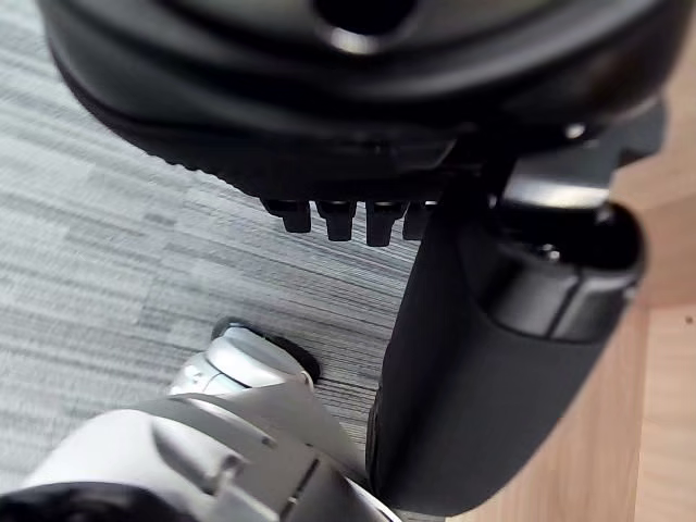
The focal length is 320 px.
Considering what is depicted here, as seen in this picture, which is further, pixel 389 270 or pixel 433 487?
pixel 389 270

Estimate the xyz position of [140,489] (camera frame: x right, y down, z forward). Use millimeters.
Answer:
(-55, 53, 80)

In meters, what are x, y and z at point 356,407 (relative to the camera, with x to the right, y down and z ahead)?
(-0.010, 0.227, 0.567)

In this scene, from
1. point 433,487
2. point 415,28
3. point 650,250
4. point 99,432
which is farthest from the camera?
point 650,250

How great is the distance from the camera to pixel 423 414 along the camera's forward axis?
6.3 centimetres

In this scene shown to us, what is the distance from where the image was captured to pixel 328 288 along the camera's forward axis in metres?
0.587

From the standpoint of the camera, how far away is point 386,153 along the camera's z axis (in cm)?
5.2

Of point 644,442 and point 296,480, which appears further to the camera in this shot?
point 644,442

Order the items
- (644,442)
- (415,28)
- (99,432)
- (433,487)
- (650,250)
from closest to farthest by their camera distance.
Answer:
1. (415,28)
2. (433,487)
3. (99,432)
4. (650,250)
5. (644,442)

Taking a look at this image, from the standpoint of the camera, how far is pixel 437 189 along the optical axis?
0.071 m

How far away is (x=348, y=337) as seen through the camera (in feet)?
1.911

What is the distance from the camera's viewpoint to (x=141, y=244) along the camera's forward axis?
0.525 m

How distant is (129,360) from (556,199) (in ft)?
1.989

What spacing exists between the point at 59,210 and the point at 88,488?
608 millimetres

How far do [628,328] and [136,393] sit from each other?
87.9cm

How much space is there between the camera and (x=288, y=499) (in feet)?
0.289

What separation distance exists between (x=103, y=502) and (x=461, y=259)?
0.320 ft

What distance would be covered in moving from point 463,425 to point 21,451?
0.667 meters

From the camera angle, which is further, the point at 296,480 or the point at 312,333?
the point at 312,333

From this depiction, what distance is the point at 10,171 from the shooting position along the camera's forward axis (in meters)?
0.492

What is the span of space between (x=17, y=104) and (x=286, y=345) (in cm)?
58.4

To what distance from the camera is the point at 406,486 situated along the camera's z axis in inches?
3.14

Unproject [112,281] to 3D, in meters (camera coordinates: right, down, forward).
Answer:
(-0.389, 0.005, 0.507)
